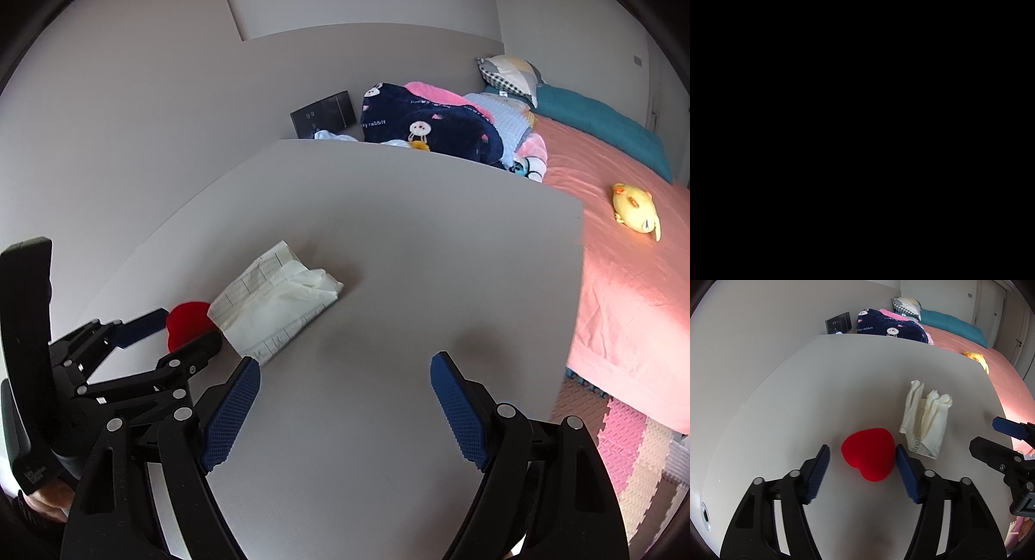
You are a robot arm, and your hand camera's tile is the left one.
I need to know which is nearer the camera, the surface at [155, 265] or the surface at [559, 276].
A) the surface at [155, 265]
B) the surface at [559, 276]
B

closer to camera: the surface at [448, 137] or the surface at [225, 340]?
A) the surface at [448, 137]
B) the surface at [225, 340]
B

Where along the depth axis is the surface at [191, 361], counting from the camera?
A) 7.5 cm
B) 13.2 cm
B

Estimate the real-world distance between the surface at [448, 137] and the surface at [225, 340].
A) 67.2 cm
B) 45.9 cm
B

